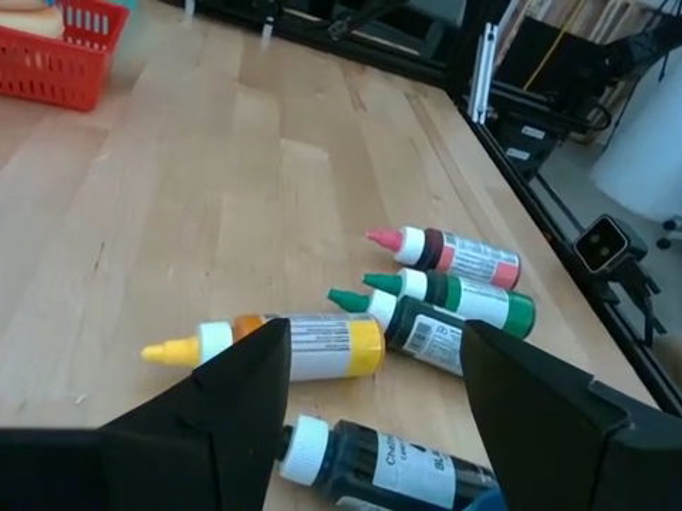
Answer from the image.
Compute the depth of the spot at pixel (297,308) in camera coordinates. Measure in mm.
It's about 292 mm away.
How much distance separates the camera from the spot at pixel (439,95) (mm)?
Approximately 734 mm.
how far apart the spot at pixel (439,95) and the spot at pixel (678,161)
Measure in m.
Approximately 2.915 m.
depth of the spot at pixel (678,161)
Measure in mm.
2881 mm, roughly.
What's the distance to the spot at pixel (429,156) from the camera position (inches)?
Depth: 21.2 in.
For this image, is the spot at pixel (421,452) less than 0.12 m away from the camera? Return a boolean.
False
